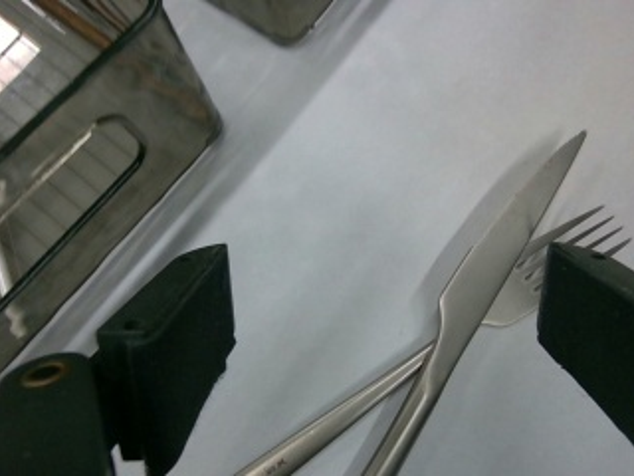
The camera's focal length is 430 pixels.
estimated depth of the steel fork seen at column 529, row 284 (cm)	17.3
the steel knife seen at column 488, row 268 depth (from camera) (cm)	17.0
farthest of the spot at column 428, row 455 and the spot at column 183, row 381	spot at column 428, row 455
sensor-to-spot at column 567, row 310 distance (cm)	8.5
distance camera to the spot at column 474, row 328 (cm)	16.8
